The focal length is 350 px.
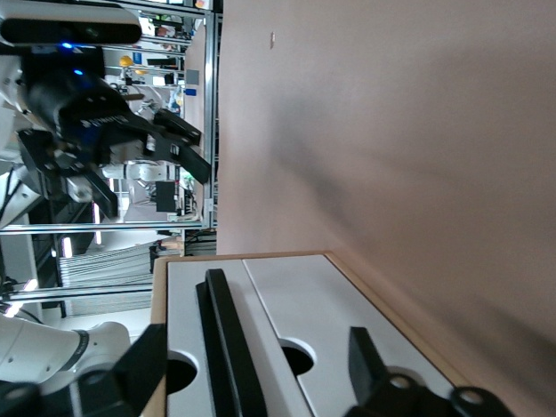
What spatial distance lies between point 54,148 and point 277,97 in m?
0.379

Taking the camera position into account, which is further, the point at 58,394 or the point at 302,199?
the point at 302,199

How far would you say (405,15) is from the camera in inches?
11.11

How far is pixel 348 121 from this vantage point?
0.375 meters

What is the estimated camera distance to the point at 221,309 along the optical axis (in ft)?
0.785

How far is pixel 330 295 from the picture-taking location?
317 millimetres

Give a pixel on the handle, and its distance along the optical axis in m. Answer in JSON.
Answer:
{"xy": [227, 352], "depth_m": 0.204}

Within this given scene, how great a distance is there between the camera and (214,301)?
0.249 m

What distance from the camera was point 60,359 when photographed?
67.2 cm

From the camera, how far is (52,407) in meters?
0.103

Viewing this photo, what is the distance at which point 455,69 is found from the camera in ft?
0.765

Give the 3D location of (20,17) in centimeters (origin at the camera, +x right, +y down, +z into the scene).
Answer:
(-20.3, -15.1, 27.4)

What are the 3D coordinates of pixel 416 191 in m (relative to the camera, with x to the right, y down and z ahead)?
(0.110, -0.013, 0.272)

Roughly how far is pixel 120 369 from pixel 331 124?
1.165 feet

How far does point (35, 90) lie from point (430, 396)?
39.5cm

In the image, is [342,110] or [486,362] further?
[342,110]

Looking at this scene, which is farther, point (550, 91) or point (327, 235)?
point (327, 235)

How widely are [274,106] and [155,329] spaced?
54.1 centimetres
